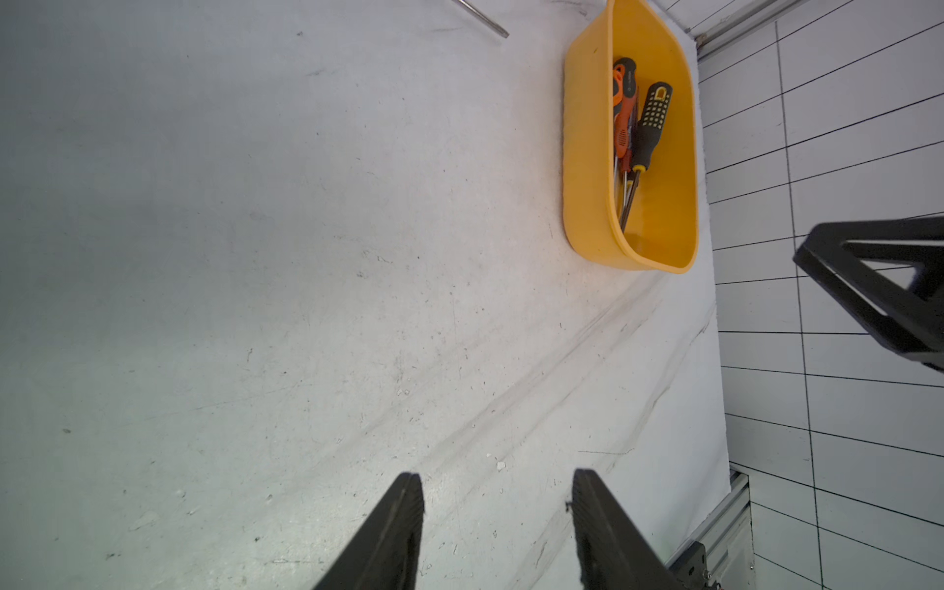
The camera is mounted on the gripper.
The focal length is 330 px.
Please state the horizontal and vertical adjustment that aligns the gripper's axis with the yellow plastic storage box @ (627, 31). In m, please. Go 0.143 m to the right and 0.160 m up.
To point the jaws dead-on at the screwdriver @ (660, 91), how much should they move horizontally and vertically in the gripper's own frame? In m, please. Aligning the claw with the screwdriver @ (660, 91) in gripper coordinates takes 0.188 m to the right and 0.111 m up.
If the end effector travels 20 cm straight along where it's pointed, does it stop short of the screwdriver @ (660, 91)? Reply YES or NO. YES
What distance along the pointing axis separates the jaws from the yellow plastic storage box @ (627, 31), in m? 0.348 m in the pointing direction.
